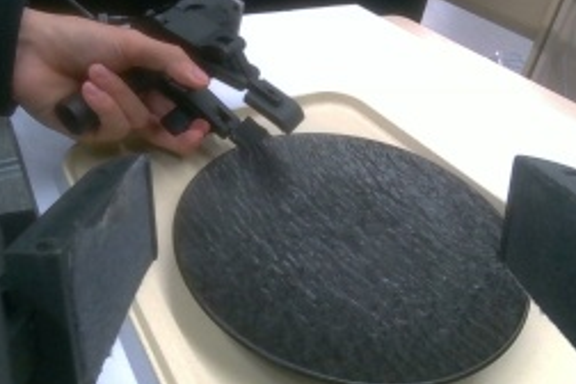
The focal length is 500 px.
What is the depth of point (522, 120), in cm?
49.2
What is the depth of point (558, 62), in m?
1.159
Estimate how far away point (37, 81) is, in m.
0.325
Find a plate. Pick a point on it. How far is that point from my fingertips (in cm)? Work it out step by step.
Where the fingertips would meet: pixel (321, 186), depth ≈ 11.2 cm
Plate: pixel (348, 252), depth ≈ 29.2 cm
Forward = object depth - fingertip depth = 29.2 - 11.2 = 18.0 cm
Right of the fingertips ≈ 3.0 cm
Down from the fingertips ≈ 5.2 cm
Straight-line distance = √(forward² + right² + down²) = √(18.0² + 3.0² + 5.2²) = 19.0 cm
